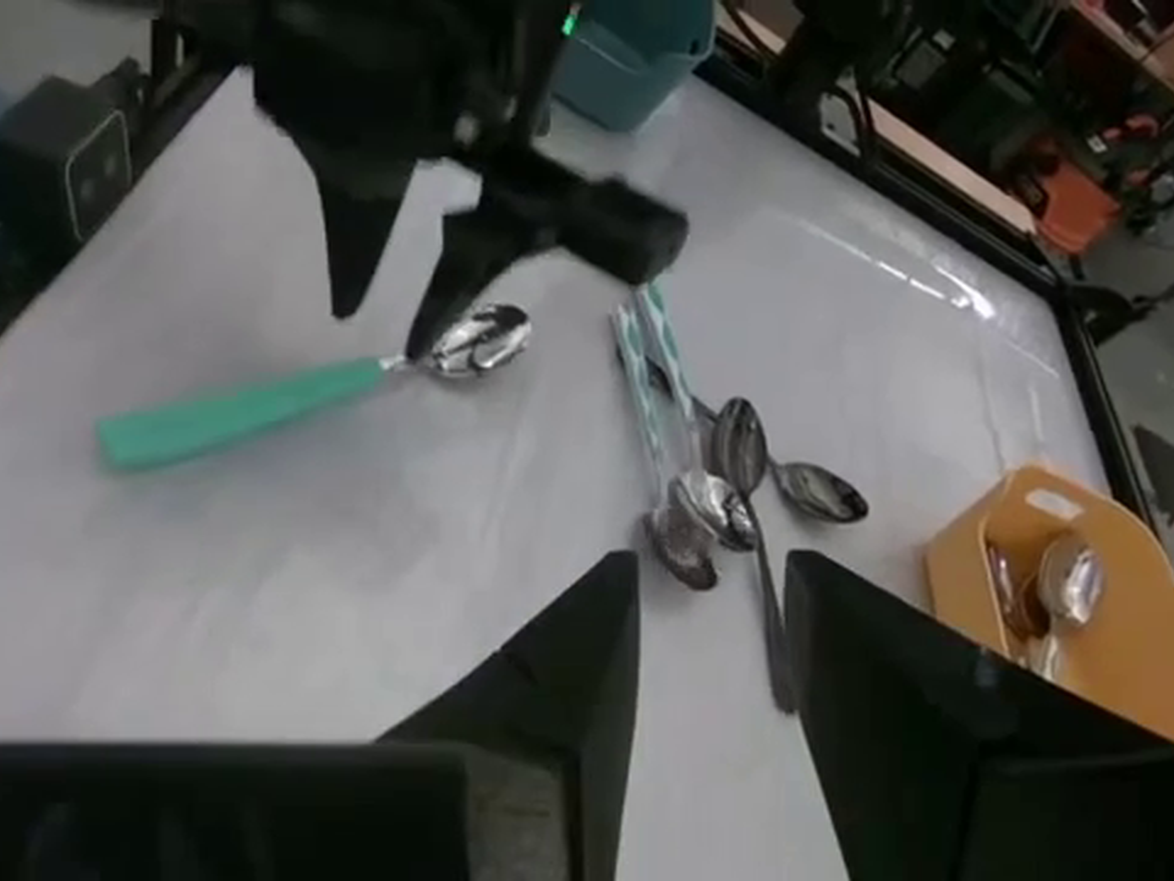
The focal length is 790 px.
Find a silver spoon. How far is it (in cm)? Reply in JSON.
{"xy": [157, 436], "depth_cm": 28.4}
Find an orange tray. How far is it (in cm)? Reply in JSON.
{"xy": [1136, 664], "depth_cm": 48.0}
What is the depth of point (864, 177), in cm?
73.5
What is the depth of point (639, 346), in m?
0.46
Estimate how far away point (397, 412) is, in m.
0.36
